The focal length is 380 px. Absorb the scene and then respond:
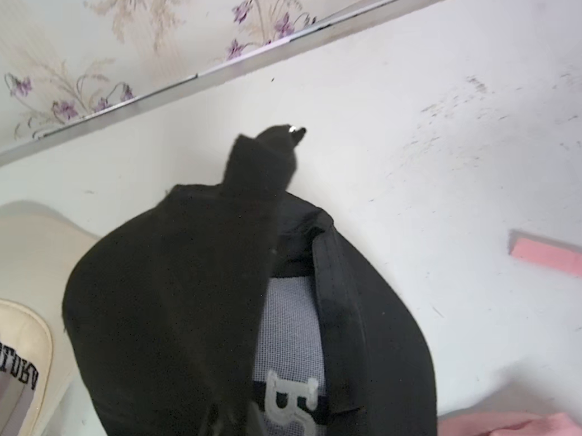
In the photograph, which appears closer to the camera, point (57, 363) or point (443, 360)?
point (57, 363)

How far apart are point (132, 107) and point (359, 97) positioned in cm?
22.5

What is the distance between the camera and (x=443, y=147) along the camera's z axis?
352 millimetres

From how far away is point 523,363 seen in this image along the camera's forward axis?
0.30 meters

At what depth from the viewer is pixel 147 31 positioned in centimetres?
32.9

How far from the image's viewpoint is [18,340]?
265 mm

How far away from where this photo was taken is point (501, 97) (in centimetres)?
36.9

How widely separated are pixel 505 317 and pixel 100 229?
332 millimetres

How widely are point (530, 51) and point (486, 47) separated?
0.124 ft

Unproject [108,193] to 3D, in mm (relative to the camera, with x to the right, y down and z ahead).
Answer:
(-170, -21, 326)

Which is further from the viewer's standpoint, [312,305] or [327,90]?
[327,90]

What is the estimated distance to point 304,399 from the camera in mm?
227

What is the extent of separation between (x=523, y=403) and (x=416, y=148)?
0.635 ft

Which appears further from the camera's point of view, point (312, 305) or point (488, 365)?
point (488, 365)

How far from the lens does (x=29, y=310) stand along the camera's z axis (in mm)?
265

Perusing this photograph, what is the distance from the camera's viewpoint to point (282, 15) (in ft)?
1.27

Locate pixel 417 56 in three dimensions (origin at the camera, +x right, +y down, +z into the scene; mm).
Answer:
(118, -146, 382)

